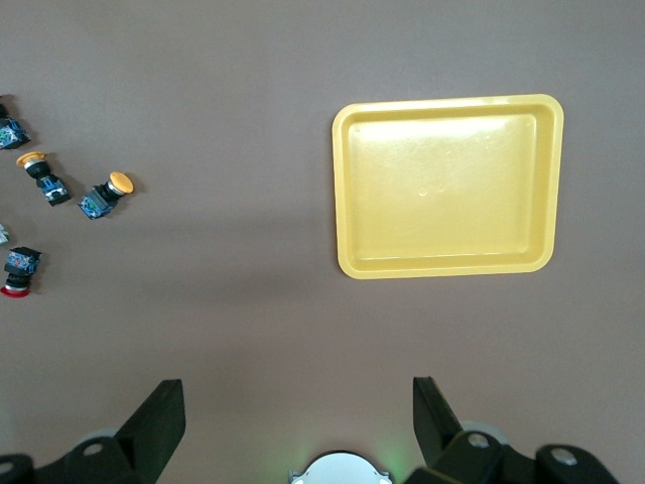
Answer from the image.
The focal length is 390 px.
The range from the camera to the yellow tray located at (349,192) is 0.605 m.
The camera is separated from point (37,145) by 0.610 m.
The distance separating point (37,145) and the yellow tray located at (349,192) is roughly 0.497 m.
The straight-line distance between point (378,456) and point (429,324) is 0.277 m.
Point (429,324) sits 0.658 m from the camera.
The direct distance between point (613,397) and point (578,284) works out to 0.226 m.
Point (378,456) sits 0.719 m from the camera.
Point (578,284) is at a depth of 0.635 m.
